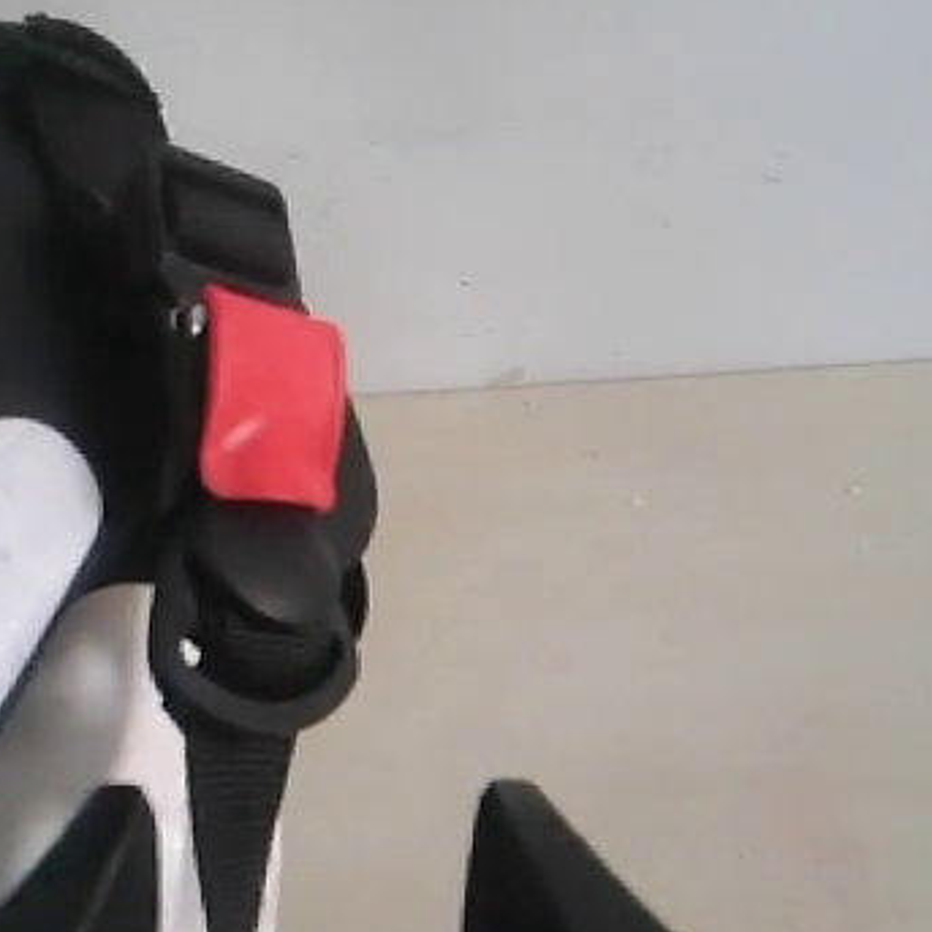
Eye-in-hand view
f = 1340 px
how much further forward from the gripper tips to the red buckle near (281, 373)
55 millimeters
Seen from my wrist camera, is the red buckle near (281, 373) above or below my line, and how far?
up 32 millimeters
Which side of the fingers is the red buckle near (281, 373) on, and how far over?
left 4 millimeters
